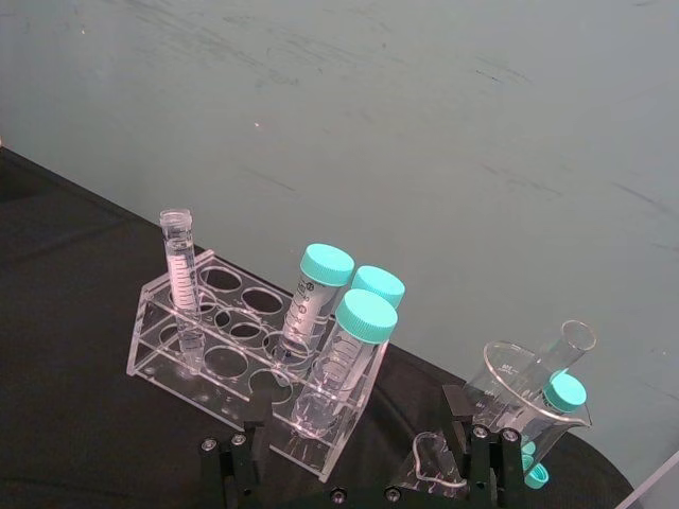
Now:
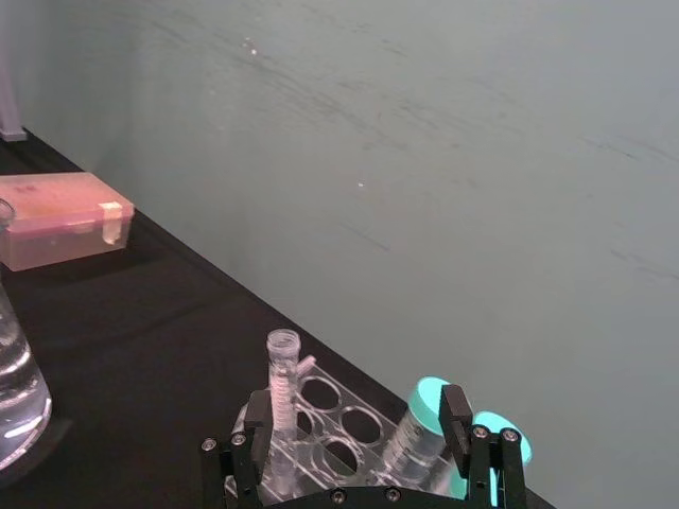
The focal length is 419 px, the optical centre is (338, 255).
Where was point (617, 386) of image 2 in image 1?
[498, 286]
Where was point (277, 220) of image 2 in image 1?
[174, 168]
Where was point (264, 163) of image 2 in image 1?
[153, 109]
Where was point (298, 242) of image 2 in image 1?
[199, 189]
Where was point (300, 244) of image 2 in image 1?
[202, 191]
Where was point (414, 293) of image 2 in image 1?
[318, 227]
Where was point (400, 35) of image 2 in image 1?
out of view
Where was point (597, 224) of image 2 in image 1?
[471, 142]
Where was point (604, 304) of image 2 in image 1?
[482, 215]
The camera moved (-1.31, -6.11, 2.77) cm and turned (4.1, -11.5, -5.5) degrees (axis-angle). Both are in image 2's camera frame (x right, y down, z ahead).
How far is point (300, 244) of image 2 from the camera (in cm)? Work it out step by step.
Match in image 1: (202, 191)
Lens distortion: small
Corrected for the turn = (202, 191) rotated by (-4.1, 11.5, 5.5) degrees = (296, 215)
Disparity in y = 215 - 244 = -29 px
Pixels from centre = 215 - 255 = -40 px
Depth = (focal length × move down - pixels from centre × move ahead) / disparity = (419 × (-6.11) - (-40) × 2.77) / (-29) = (-2560.09 - (-110.8)) / (-29) = -2449.29 / (-29) = 84.5 cm
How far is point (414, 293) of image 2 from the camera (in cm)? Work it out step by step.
Match in image 1: (318, 227)
Lens distortion: small
Corrected for the turn = (318, 227) rotated by (-4.1, 11.5, 5.5) degrees = (404, 259)
Disparity in y = 259 - 293 = -34 px
Pixels from centre = 259 - 255 = 4 px
Depth = (focal length × move down - pixels from centre × move ahead) / disparity = (419 × (-6.11) - 4 × 2.77) / (-34) = (-2560.09 - 11.08) / (-34) = -2571.17 / (-34) = 75.6 cm
